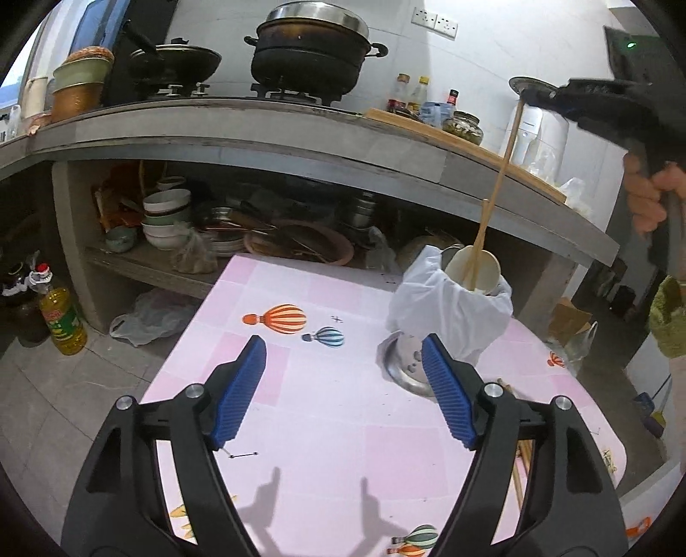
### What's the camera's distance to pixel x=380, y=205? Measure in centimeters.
Approximately 87.2 centimeters.

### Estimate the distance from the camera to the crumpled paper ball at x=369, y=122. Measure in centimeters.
I can't tell, because I don't see any crumpled paper ball.

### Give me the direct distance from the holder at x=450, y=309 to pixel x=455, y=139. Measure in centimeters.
27.6 centimeters

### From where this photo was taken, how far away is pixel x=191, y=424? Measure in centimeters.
I'd estimate 5.6 centimeters.

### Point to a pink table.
x=325, y=411

